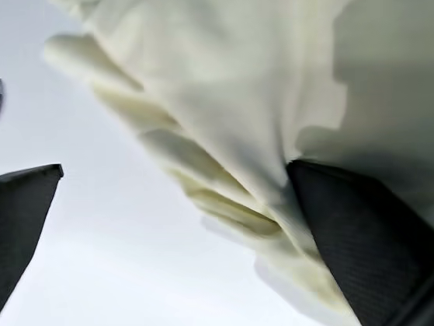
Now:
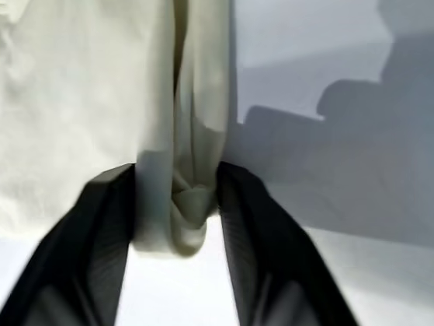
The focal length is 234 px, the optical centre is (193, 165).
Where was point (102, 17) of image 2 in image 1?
out of view
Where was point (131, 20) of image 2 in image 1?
out of view
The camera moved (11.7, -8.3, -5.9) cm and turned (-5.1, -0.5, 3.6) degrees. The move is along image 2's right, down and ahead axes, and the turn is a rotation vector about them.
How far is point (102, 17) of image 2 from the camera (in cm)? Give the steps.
Match in image 1: out of view, so can't triangulate
Estimated depth ≈ 11.9 cm
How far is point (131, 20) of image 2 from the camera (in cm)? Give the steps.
Match in image 1: out of view, so can't triangulate
Estimated depth ≈ 10.3 cm
